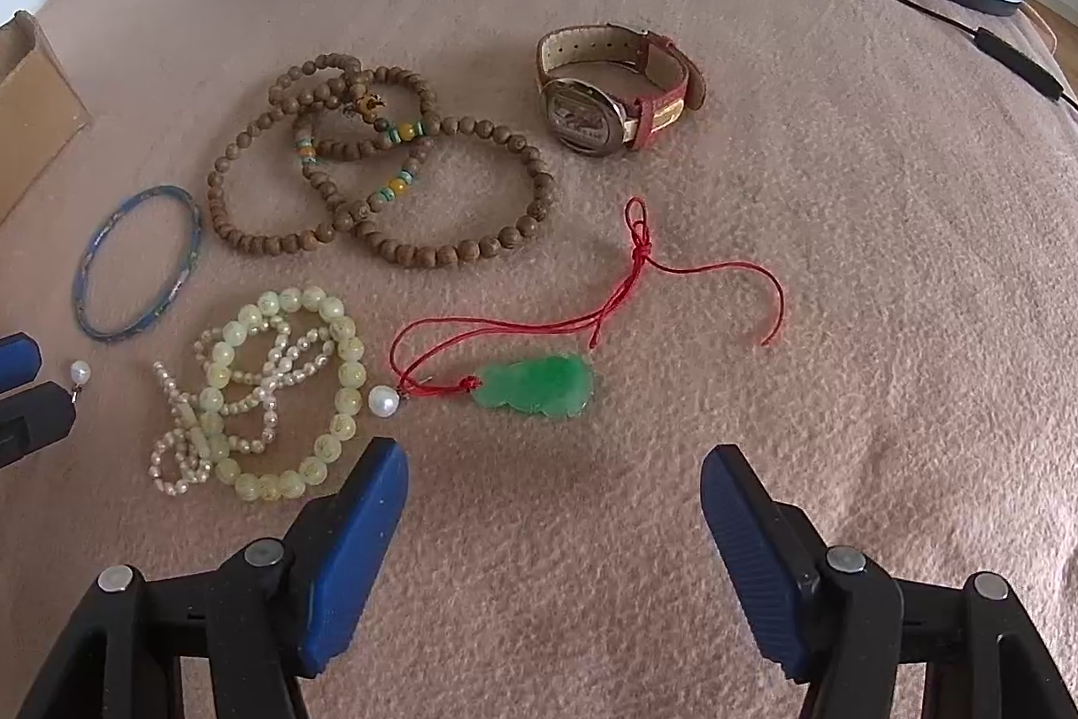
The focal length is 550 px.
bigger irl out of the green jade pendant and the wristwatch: the wristwatch
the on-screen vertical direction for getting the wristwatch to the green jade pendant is down
